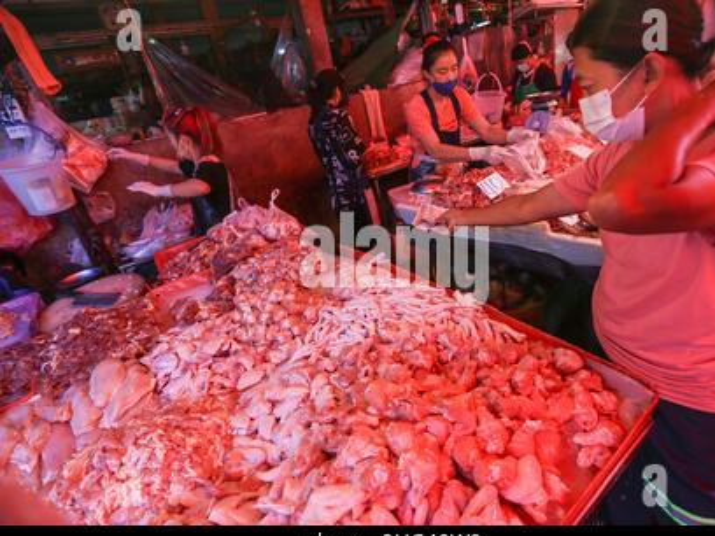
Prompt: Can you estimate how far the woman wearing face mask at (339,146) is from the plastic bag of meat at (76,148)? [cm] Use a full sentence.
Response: The actual distance between the plastic bag of meat at (76,148) and the woman wearing face mask at (339,146) is close to 112.0 cm.

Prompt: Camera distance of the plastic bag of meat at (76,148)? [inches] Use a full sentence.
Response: The plastic bag of meat at (76,148) sits 83.4 in from the camera.

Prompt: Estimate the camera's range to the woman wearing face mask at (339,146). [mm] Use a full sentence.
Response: The woman wearing face mask at (339,146) is at a depth of 2503 mm.

